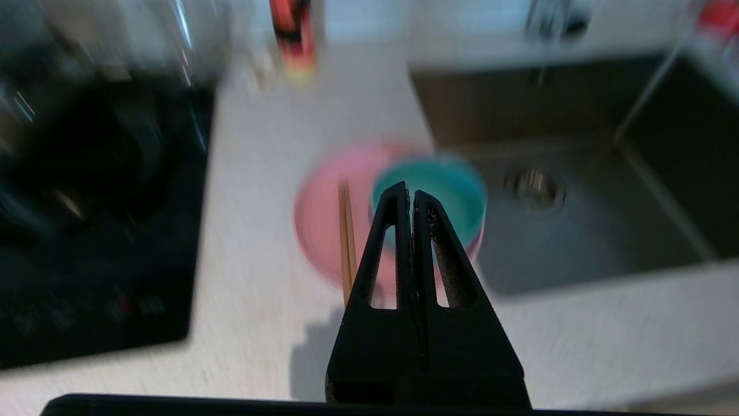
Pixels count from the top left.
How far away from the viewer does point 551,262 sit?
~63.2 cm
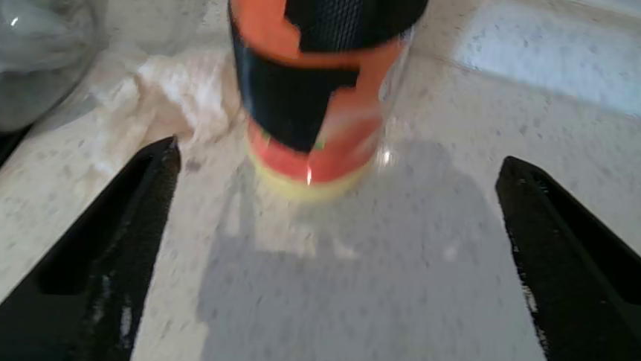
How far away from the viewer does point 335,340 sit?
~17.8 cm
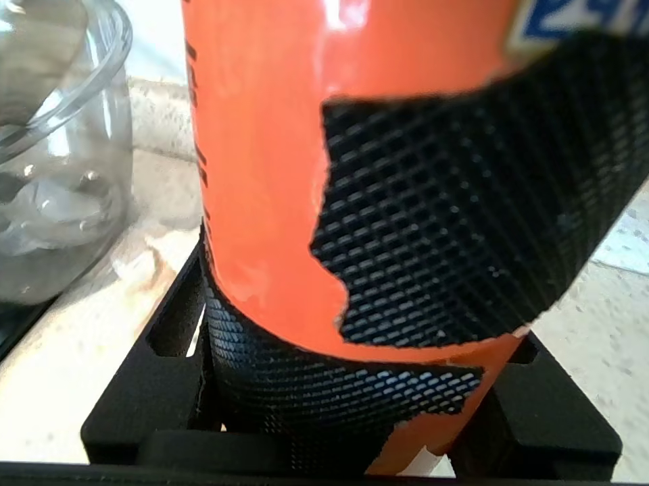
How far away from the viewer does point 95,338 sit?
~18.3 cm
